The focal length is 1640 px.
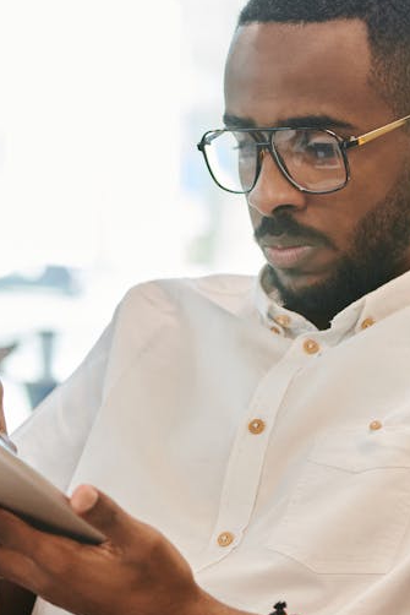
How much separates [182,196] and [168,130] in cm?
22

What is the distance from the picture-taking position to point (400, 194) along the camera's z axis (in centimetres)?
185

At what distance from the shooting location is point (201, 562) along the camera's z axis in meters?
1.78

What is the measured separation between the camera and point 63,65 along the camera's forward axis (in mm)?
5248

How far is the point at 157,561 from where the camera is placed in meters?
1.35

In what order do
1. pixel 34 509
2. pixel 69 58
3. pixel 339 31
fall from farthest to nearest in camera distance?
1. pixel 69 58
2. pixel 339 31
3. pixel 34 509

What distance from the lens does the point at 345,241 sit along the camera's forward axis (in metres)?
1.84

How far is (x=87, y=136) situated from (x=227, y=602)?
3695mm

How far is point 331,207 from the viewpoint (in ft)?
5.97

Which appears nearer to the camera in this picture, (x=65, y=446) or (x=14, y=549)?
(x=14, y=549)

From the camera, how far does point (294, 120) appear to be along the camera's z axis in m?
1.81

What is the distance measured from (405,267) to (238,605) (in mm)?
443

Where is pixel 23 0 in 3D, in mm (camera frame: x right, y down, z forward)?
(-584, -989, 5248)

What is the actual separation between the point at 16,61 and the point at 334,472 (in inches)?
146

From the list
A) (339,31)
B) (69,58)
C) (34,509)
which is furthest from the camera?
(69,58)

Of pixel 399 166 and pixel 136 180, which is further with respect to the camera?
pixel 136 180

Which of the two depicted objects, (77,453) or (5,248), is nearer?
(77,453)

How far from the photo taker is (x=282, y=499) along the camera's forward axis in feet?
5.82

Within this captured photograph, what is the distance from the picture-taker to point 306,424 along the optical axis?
182cm

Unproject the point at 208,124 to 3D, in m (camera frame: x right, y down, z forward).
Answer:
(0.01, -0.59, 5.32)

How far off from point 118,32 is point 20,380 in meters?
1.17

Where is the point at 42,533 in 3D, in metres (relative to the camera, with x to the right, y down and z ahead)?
(-0.13, 0.18, 1.34)

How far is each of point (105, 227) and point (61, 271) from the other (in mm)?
205
